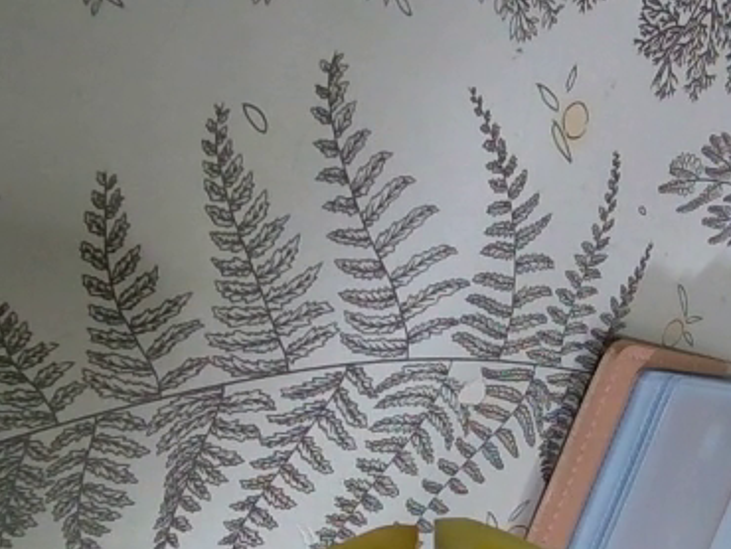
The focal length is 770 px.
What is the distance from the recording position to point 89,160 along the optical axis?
4.00 inches

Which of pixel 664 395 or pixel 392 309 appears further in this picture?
pixel 664 395

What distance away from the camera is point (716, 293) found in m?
0.199

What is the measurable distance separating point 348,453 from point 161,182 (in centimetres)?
6.3

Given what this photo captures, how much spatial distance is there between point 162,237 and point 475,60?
0.198ft

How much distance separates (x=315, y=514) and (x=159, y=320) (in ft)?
0.170

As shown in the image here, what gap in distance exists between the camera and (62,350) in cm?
10.7

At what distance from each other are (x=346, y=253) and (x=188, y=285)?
1.07 inches

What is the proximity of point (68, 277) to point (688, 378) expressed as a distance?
0.143 meters

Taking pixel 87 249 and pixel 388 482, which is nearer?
pixel 87 249

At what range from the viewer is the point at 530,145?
14.4cm

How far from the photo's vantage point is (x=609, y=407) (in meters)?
0.174

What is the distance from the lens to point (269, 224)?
119 mm

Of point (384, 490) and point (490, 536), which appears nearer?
point (490, 536)

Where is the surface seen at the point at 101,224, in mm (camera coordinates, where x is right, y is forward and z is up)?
(-35, 105, 7)

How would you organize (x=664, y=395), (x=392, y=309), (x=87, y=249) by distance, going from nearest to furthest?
(x=87, y=249) < (x=392, y=309) < (x=664, y=395)

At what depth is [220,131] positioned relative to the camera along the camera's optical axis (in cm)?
11.0

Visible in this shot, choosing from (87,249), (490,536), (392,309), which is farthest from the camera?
(392,309)

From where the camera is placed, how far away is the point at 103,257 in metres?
0.107

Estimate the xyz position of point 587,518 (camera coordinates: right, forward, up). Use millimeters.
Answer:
(53, 180, -58)

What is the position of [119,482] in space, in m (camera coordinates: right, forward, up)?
(-0.037, 0.118, -0.031)

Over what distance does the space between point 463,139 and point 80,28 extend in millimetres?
65

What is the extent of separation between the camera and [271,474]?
134 mm
